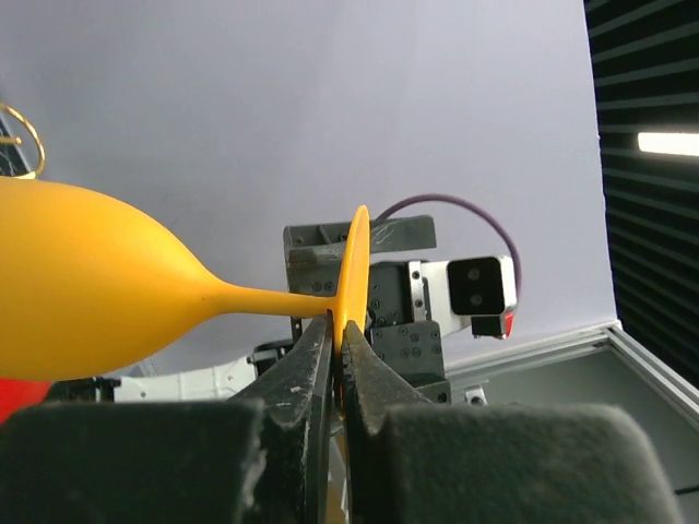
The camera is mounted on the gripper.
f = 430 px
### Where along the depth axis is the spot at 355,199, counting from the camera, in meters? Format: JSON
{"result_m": 0.755}

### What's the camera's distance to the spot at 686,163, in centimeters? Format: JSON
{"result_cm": 242.0}

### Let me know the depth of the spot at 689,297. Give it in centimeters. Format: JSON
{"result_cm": 289.0}

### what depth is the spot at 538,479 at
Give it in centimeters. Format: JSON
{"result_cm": 3.0}

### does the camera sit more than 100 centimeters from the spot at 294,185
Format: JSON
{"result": false}

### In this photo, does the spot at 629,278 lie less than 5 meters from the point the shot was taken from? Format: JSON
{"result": true}

